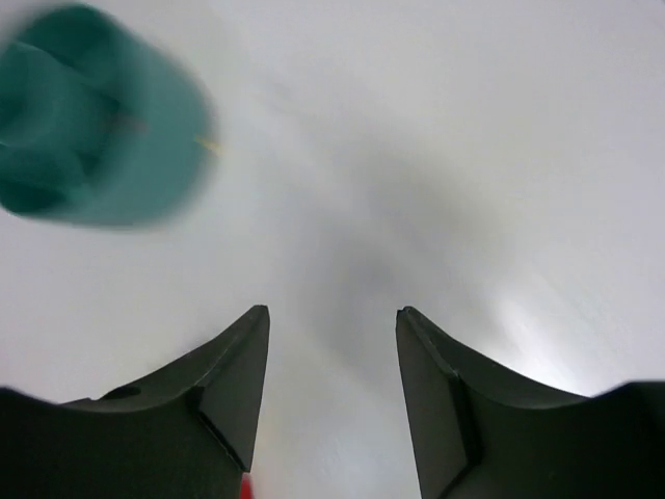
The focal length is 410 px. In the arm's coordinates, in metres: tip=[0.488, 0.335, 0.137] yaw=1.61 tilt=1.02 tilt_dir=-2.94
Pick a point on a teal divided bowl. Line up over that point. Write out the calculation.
Teal divided bowl: at (102, 116)
Going straight down, the gripper lands at: (389, 312)
Offset right in the picture ≈ -0.161 m
Offset up in the picture ≈ 0.121 m
Picture right, in the arm's axes = (cos(yaw), sin(yaw)) = (cos(1.61), sin(1.61)) = (-0.039, 0.999)
Picture up, in the arm's axes = (-sin(yaw), cos(yaw)) = (-0.999, -0.039)
Move = offset right · picture right + offset up · picture up = -0.161 · (-0.039, 0.999) + 0.121 · (-0.999, -0.039) = (-0.115, -0.166) m
Goal = tip + move = (0.488, 0.335) + (-0.115, -0.166) = (0.373, 0.169) m
Distance to move = √((-0.115)² + (-0.166)²) = 0.202 m
Lined up before moving (within 0.02 m)? 0.202 ≥ 0.02, so no
